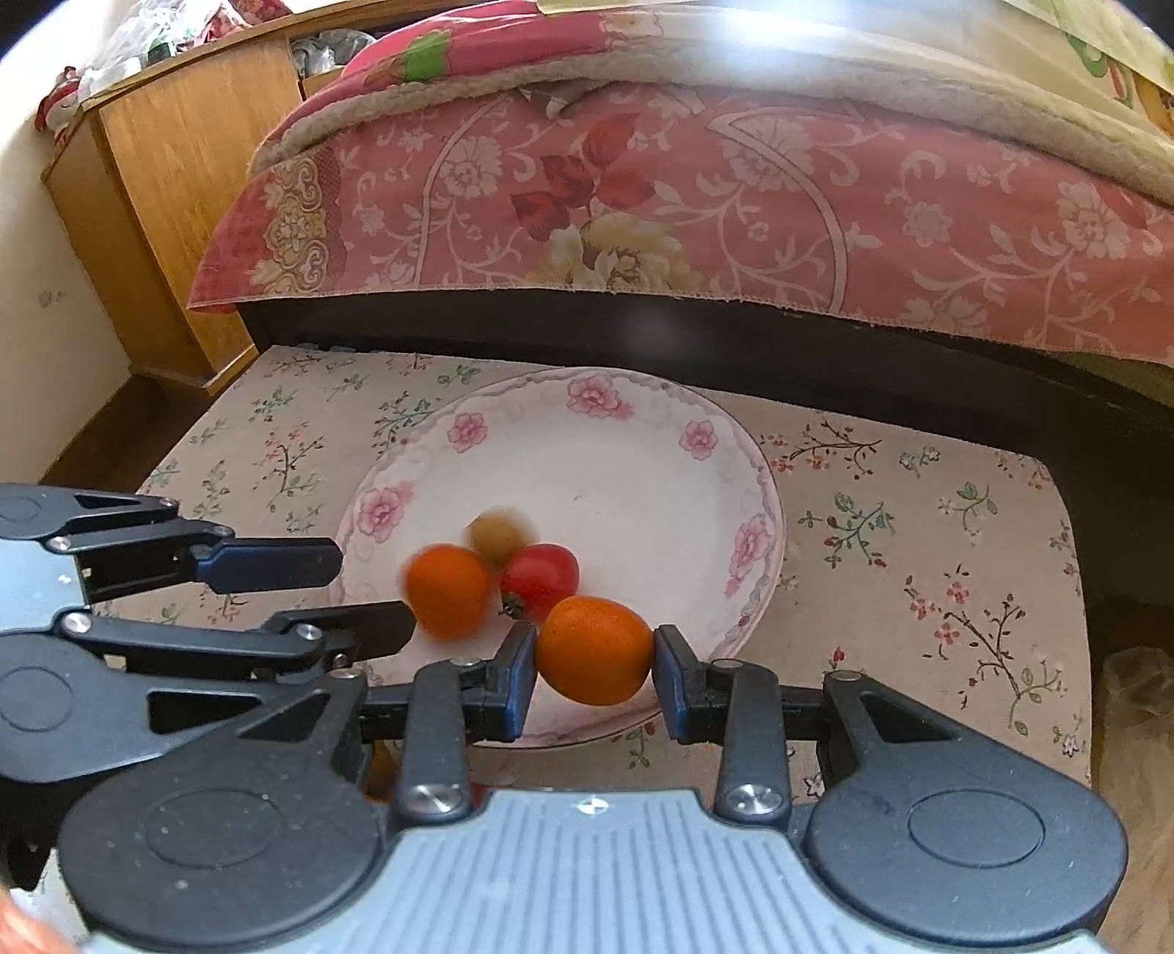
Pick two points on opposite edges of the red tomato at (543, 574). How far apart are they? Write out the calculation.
Physical size ≈ 3.2 cm
Opposite edges: (503, 609), (571, 552)
Apparent size = √((571 - 503)² + (609 - 552)²) = 89 px
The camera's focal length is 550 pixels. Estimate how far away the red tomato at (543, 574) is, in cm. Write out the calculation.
Depth = focal length · physical size / apparent size = 550 · 3.2 / 89 = 19.8 cm
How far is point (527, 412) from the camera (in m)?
0.268
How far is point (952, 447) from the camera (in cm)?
23.1
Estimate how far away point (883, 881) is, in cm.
3.8
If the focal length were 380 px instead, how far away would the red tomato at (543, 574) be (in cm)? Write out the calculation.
Depth = focal length · physical size / apparent size = 380 · 3.2 / 89 = 13.7 cm
